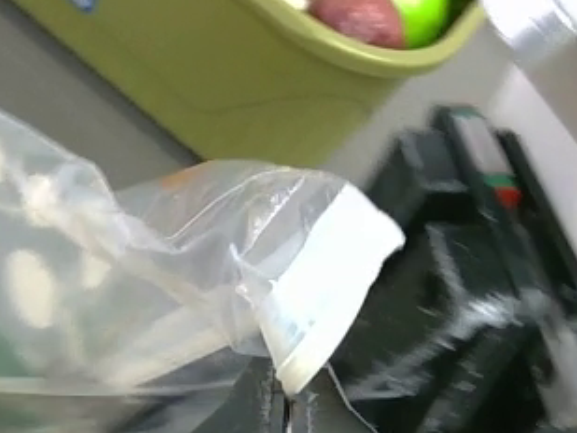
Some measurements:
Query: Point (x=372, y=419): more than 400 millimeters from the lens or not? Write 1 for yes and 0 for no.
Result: 0
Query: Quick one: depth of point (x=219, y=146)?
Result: 450 millimeters
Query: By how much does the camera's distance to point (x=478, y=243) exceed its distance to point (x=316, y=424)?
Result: 49 millimeters
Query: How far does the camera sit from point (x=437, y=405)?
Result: 158 millimeters
